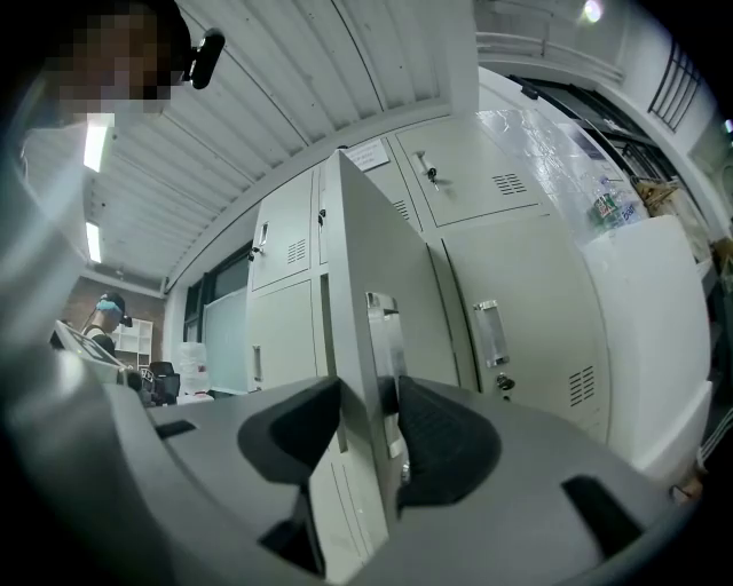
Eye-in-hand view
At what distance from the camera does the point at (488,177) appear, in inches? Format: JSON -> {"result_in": 12.5}
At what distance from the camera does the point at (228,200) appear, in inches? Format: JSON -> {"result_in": 63.9}
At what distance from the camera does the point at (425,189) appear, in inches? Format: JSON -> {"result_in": 14.6}
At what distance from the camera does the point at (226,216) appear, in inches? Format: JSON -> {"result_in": 67.4}
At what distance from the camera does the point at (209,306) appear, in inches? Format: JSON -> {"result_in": 87.0}
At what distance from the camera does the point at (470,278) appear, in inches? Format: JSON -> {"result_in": 11.6}
